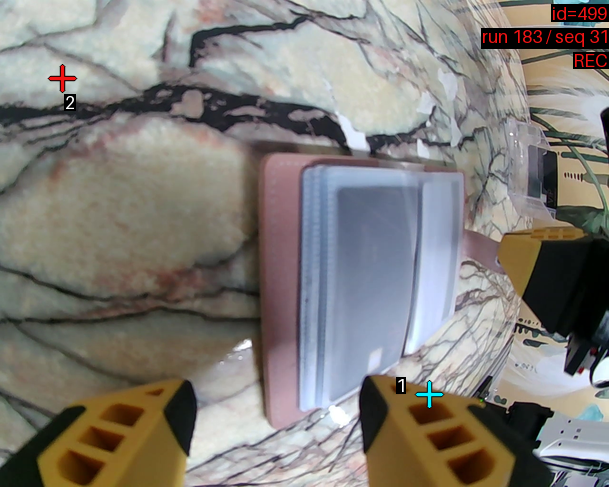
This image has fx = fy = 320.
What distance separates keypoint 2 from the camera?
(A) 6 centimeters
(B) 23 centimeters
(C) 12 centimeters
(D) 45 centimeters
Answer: A
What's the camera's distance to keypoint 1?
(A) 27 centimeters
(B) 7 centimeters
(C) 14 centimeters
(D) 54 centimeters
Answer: B
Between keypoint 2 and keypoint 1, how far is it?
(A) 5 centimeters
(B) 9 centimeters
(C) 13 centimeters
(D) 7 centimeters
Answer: C
